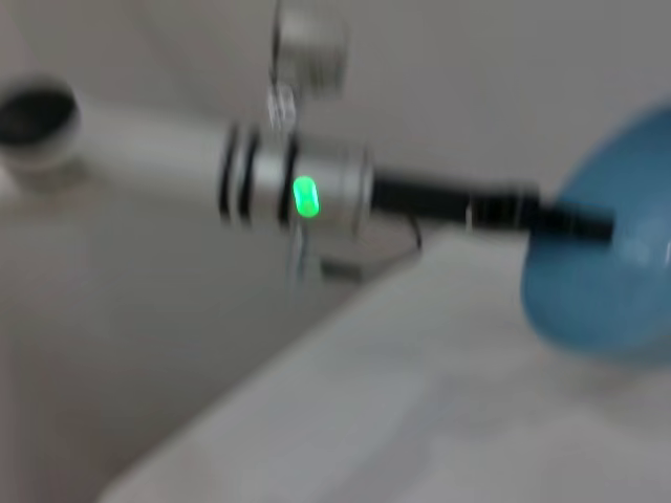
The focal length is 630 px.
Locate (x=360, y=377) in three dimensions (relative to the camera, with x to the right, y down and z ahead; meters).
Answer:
(0.016, 0.114, 0.579)

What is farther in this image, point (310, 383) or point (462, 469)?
point (310, 383)

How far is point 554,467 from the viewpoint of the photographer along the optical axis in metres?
0.38

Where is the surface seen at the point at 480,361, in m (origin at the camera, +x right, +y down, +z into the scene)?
(0.111, 0.087, 0.510)

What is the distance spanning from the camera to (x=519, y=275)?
593 millimetres

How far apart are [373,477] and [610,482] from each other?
166 millimetres

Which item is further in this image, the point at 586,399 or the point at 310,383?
the point at 310,383

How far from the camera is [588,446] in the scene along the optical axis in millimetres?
382

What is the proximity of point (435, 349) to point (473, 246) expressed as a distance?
0.566ft

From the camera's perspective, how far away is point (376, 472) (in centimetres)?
45.9

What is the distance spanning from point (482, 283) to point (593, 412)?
224mm

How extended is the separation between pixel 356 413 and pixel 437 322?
121 millimetres

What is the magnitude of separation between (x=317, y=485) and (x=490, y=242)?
321 mm

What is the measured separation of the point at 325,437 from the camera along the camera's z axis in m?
0.53

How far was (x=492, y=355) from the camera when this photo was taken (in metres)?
0.51

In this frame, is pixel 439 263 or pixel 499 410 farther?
pixel 439 263

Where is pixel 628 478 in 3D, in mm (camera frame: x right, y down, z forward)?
(156, 123, 350)

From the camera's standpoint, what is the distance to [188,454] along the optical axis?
624mm

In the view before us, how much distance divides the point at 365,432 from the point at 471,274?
21.4 cm

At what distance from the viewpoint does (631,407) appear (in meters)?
0.39

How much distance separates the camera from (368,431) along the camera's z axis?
50.5cm
